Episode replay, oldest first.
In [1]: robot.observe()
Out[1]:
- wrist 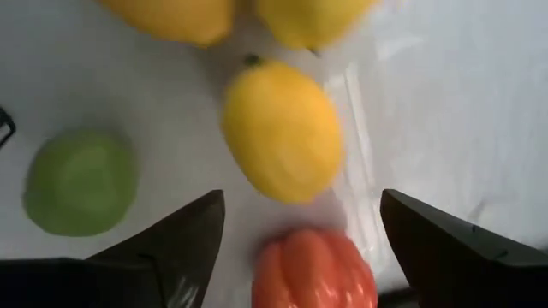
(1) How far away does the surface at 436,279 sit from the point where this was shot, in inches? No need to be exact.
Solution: 3 inches.
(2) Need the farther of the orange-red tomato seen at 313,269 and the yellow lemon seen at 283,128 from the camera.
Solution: The orange-red tomato.
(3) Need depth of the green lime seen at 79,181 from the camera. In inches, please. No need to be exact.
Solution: 4 inches.
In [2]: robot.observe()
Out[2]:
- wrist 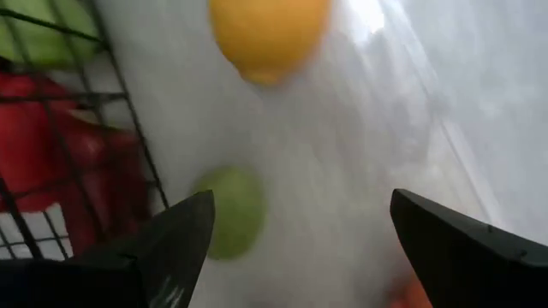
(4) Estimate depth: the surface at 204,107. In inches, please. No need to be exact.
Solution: 6 inches.
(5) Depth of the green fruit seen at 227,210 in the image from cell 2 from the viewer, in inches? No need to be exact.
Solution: 7 inches.
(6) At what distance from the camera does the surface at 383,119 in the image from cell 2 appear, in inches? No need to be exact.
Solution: 6 inches.
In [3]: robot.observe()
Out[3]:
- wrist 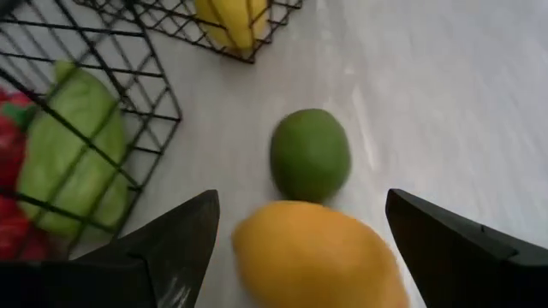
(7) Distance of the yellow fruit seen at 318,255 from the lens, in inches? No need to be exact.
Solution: 4 inches.
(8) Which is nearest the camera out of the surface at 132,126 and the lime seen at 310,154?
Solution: The lime seen at 310,154.
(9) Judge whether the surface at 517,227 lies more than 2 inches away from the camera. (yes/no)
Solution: Yes.
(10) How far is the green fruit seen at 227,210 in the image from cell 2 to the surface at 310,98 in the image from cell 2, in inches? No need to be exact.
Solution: 3 inches.
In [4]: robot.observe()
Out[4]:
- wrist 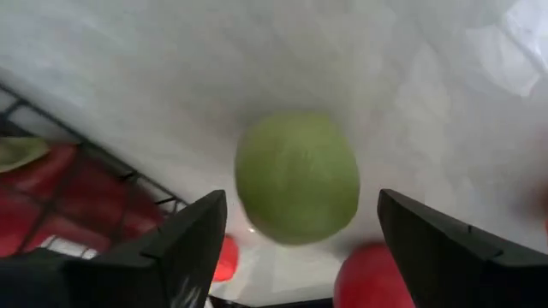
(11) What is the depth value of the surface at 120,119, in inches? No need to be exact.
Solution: 4 inches.
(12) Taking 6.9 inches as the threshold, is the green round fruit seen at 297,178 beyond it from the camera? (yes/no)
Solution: No.
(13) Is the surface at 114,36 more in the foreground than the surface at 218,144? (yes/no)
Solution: Yes.
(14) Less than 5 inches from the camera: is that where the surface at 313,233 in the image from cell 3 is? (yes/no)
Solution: Yes.
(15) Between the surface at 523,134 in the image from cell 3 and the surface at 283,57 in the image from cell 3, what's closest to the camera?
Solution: The surface at 523,134 in the image from cell 3.
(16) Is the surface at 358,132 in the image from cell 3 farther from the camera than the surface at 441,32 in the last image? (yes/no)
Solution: Yes.
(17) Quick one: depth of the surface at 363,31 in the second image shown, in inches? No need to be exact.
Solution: 5 inches.
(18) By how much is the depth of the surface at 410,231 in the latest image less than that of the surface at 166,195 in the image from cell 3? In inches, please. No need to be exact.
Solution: 4 inches.
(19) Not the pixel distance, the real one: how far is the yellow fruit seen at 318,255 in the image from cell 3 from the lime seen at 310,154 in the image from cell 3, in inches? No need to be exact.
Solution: 2 inches.
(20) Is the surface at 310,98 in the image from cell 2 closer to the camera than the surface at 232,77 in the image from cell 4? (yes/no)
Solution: No.
